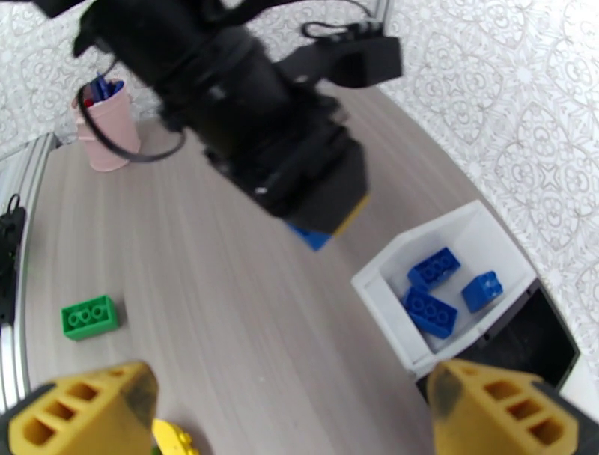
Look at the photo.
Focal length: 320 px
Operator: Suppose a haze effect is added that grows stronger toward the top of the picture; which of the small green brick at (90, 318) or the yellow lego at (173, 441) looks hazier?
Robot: the small green brick
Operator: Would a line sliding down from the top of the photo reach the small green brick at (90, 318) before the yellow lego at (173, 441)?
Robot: yes
